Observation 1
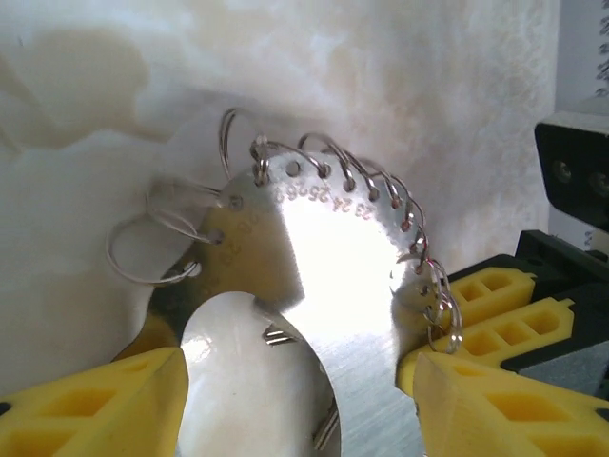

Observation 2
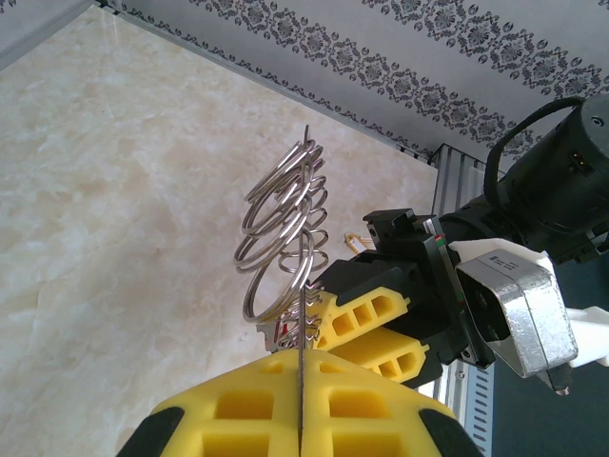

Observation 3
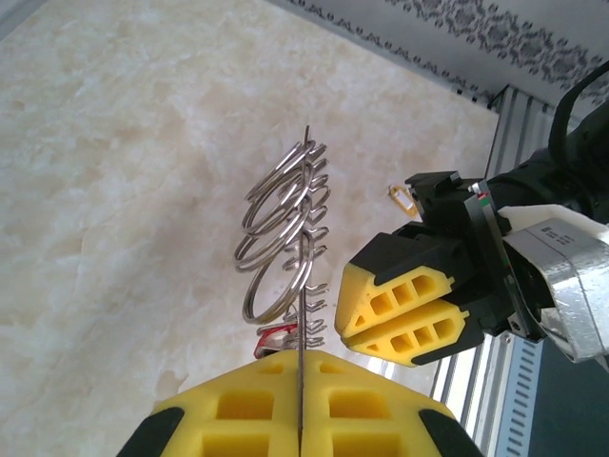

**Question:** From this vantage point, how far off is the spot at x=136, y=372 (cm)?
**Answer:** 39.2 cm

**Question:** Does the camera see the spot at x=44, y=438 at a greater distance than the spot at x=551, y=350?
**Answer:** no

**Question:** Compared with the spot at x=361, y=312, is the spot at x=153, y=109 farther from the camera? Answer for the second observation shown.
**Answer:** yes

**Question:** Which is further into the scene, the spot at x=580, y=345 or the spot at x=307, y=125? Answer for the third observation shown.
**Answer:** the spot at x=307, y=125

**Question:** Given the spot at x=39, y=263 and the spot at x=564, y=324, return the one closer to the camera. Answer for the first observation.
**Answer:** the spot at x=39, y=263

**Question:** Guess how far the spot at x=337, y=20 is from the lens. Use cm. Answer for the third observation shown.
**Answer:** 69.3 cm

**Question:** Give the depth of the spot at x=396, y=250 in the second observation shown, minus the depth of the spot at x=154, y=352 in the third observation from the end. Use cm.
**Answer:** 13.2 cm

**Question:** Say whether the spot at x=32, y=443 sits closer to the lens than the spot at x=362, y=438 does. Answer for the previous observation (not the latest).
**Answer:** no

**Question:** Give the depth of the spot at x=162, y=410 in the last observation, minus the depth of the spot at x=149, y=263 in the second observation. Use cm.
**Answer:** -40.7 cm

